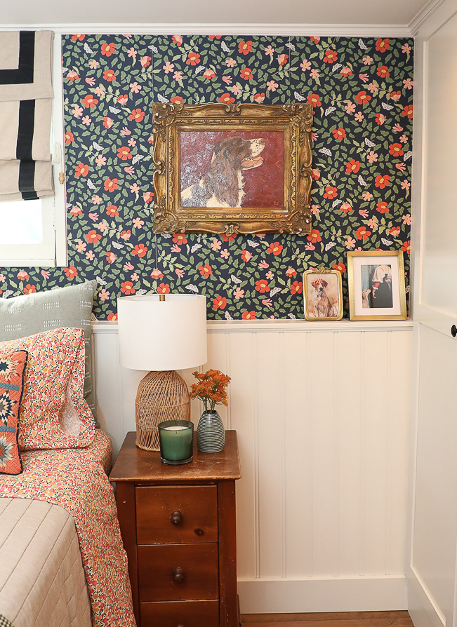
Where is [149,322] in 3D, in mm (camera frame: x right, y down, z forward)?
(-279, 31, 2277)

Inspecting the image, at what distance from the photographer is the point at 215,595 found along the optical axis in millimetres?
2249

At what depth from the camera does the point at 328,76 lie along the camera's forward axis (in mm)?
2675

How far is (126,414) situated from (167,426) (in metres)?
0.46

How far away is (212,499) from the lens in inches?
87.5

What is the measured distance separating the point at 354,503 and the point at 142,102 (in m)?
1.92

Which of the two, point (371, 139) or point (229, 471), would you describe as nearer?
point (229, 471)

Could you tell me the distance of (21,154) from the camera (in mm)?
2620

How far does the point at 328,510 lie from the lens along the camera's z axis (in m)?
2.77

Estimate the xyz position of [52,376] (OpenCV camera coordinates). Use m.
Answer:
(-0.63, 0.23, 2.30)

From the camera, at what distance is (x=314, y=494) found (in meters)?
2.76

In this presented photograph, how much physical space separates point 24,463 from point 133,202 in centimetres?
114

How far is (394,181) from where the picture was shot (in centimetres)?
271

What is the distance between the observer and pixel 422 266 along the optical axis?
2.59m

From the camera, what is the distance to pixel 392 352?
2.71m

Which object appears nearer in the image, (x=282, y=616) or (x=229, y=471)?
(x=229, y=471)

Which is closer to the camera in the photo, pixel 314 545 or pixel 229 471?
pixel 229 471

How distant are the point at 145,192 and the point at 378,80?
3.52ft

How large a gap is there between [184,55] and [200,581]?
2.04 meters

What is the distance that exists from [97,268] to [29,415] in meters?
0.72

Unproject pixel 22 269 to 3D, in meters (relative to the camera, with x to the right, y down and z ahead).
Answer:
(-0.86, -0.18, 2.68)
